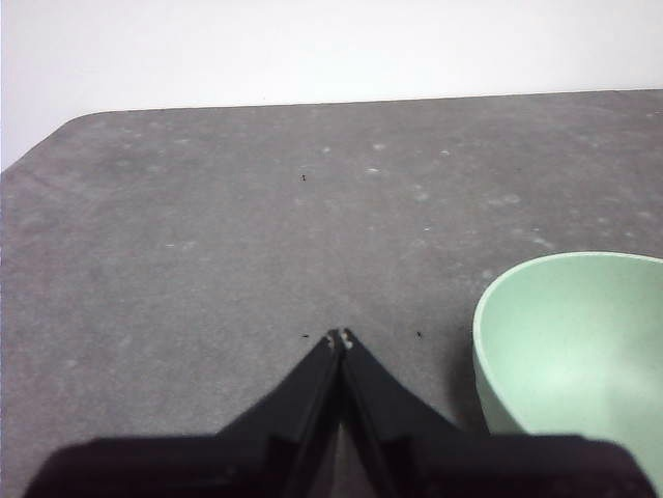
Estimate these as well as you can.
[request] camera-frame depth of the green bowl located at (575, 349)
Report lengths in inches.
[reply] Looks like 10.1 in.
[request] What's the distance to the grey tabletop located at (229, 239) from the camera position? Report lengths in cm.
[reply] Looks like 41.0 cm.
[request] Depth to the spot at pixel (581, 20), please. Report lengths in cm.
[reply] 72.9 cm or so.
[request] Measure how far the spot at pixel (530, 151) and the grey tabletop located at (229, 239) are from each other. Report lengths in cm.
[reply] Roughly 37.5 cm in a straight line.
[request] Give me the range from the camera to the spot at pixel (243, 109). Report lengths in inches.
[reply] Maybe 29.1 in.
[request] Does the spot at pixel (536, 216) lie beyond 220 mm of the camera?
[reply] yes
